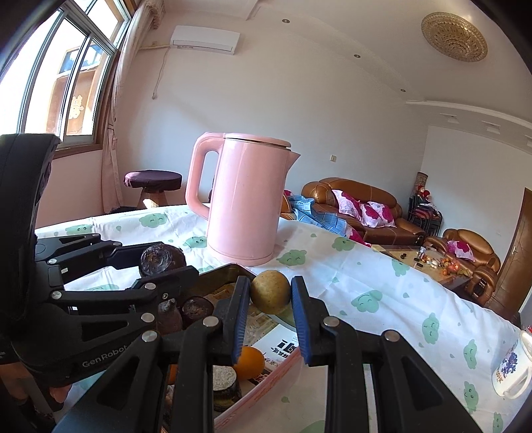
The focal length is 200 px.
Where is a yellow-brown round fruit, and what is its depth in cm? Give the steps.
Location: (270, 291)
Endpoints: (270, 270), (270, 314)
Span in pixels = 314 − 270 = 44 px
Physical span ≈ 2.6 cm
Distance from the camera = focal length × physical span / span in pixels = 200 × 2.6 / 44 = 11.8 cm
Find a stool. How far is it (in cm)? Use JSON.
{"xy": [153, 186], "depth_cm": 167.4}
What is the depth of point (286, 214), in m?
1.274
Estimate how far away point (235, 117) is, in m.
2.146
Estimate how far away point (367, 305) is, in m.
0.310
